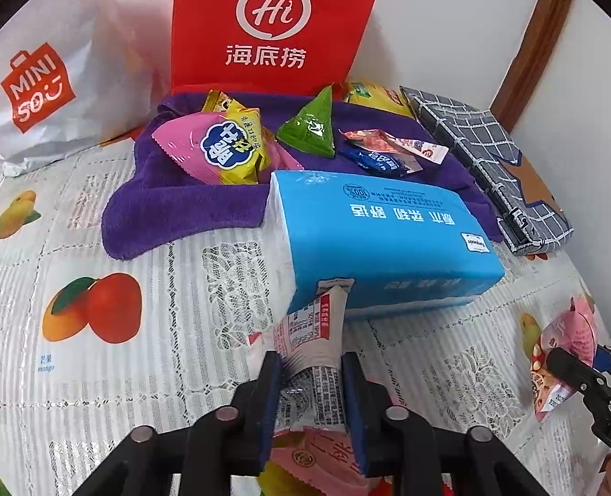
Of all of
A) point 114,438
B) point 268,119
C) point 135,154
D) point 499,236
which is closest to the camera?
point 114,438

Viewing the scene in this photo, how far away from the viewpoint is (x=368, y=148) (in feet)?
0.978

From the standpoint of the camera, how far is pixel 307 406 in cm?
9.5

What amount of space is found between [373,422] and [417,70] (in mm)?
590

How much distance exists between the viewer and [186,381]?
0.429ft

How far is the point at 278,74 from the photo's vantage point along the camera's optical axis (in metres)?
0.304

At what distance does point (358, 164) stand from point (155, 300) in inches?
9.26

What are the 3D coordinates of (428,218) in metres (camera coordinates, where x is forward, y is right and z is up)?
(0.166, 0.077, 0.021)

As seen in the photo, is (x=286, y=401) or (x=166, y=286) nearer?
(x=286, y=401)

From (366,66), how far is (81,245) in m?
0.498

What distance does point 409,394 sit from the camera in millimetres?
149

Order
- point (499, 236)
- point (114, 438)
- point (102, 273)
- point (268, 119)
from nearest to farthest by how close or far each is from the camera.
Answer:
point (114, 438), point (102, 273), point (499, 236), point (268, 119)

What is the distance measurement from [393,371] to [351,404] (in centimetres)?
9.0

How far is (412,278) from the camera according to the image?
0.459ft

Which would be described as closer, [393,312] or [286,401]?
[286,401]

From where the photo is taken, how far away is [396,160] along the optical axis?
0.940 ft

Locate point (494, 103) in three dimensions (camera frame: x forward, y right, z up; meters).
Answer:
(0.522, 0.459, 0.383)

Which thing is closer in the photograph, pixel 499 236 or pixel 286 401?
pixel 286 401

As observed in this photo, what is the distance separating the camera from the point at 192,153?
181 mm

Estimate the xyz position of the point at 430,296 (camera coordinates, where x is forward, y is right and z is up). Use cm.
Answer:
(16.5, 8.0, -2.9)

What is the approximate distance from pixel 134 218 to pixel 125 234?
0.043 ft

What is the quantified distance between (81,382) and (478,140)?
608 mm

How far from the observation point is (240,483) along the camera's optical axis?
9.9 cm
